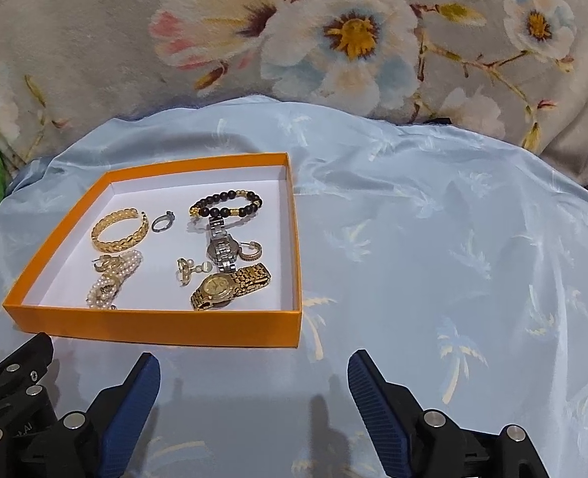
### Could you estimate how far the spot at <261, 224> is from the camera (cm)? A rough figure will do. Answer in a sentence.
The spot at <261, 224> lies at roughly 26 cm from the camera.

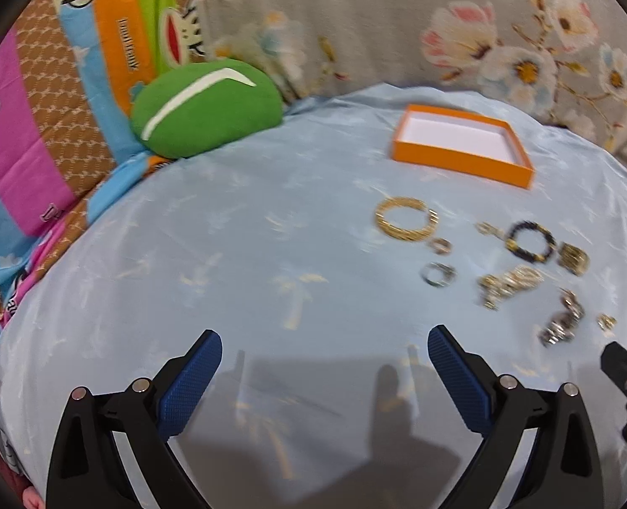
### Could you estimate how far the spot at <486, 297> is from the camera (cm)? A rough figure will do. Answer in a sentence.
The spot at <486, 297> lies at roughly 15 cm from the camera.

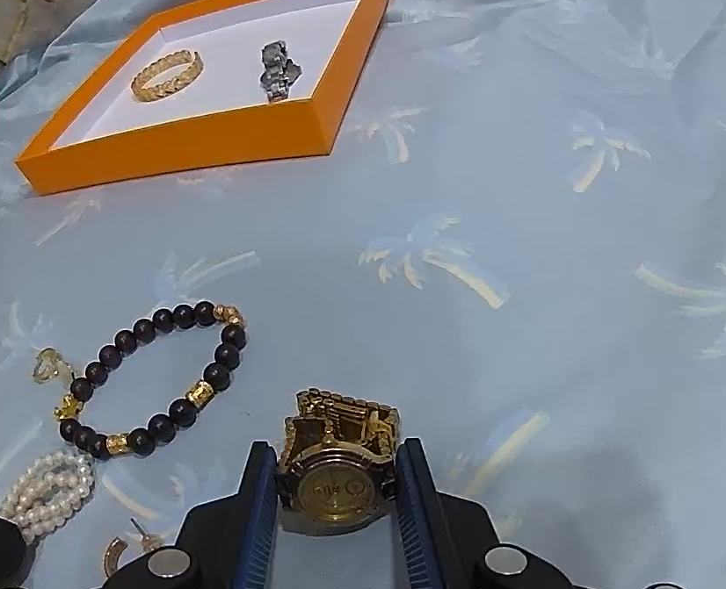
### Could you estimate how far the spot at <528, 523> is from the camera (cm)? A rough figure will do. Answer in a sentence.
The spot at <528, 523> lies at roughly 11 cm from the camera.

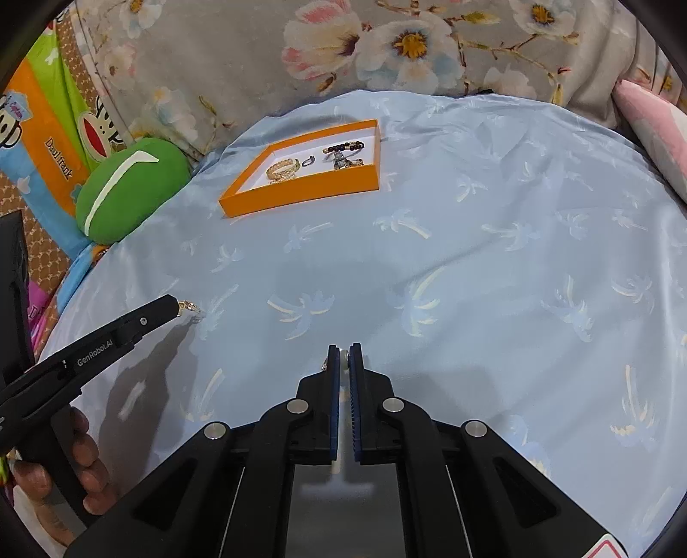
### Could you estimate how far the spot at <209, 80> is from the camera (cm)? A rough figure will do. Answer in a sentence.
The spot at <209, 80> lies at roughly 41 cm from the camera.

